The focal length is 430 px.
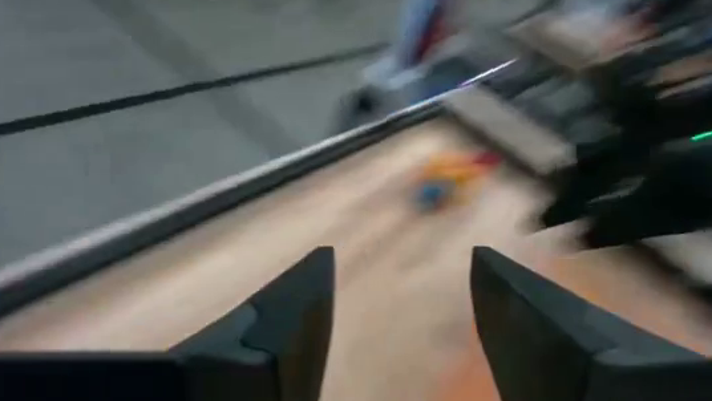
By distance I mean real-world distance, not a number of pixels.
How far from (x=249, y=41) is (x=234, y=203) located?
8.362 feet

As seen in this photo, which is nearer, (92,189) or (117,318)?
(117,318)

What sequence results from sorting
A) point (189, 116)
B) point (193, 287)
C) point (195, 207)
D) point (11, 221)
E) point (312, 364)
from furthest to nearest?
1. point (189, 116)
2. point (11, 221)
3. point (195, 207)
4. point (193, 287)
5. point (312, 364)

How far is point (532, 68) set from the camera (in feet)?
5.61

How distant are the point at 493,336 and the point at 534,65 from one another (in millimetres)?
1821

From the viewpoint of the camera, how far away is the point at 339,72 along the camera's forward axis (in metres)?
2.85

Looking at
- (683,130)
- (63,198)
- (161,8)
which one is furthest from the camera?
(161,8)

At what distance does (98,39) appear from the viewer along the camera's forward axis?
7.335 ft

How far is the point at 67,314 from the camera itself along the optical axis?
34.5cm

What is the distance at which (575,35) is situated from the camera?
1.72 meters

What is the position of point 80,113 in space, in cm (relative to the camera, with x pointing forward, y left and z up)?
(179.2, 113.8, 36.0)

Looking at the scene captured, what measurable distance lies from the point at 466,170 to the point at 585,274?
0.713ft

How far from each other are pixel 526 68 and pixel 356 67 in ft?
4.93

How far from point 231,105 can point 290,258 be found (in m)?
1.89

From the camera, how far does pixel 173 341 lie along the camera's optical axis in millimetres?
355

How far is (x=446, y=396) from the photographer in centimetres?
39.6

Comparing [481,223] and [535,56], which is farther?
[535,56]

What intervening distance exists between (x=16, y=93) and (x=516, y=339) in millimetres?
2235

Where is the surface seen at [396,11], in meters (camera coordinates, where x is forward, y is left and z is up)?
(4.086, -0.390, 1.818)

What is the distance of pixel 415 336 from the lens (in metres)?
0.43

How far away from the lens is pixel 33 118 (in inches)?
66.59

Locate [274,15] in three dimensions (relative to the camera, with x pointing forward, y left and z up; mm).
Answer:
(3176, 604, 1373)

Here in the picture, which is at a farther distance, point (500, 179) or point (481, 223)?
point (500, 179)
